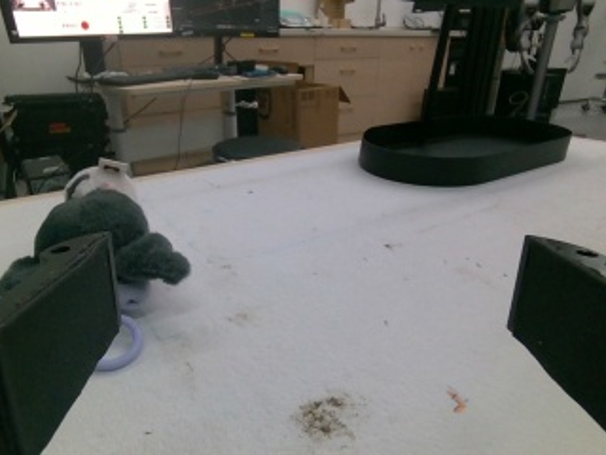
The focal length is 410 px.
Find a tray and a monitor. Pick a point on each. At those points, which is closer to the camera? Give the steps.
Tray: at (483, 158), depth ≈ 40.1 cm
Monitor: at (40, 19), depth ≈ 138.2 cm
Compare the depths: 40.1 < 138.2
Closer: tray
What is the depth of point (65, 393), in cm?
6.9
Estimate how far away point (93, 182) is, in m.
0.26
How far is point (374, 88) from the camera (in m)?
2.92
